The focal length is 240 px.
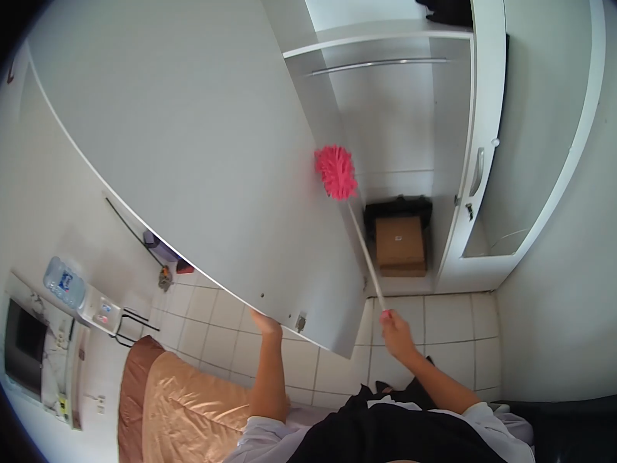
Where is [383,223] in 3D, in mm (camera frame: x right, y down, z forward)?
(412, -42, 1258)

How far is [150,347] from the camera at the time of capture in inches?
41.40

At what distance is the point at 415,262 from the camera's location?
1149 mm

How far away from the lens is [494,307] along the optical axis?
3.377 feet

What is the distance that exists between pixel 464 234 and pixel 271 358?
0.721 meters

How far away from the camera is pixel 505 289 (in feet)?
2.970

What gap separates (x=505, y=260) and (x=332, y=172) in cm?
85.8

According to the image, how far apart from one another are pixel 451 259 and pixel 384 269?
443mm

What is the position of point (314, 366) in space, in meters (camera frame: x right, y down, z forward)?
(0.020, 0.796, 1.240)

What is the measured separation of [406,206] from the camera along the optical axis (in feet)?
3.910

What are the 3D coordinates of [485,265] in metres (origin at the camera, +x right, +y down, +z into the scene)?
(0.790, 0.156, 0.835)

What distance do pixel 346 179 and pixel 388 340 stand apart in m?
0.347

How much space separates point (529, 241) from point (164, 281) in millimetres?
2880

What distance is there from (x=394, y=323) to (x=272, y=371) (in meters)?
0.255

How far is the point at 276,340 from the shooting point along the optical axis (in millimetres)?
443

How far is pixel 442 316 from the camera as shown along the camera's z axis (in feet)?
3.745

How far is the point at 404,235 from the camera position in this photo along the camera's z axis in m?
1.196

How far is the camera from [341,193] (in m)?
0.511

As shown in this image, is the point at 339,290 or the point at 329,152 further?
the point at 339,290
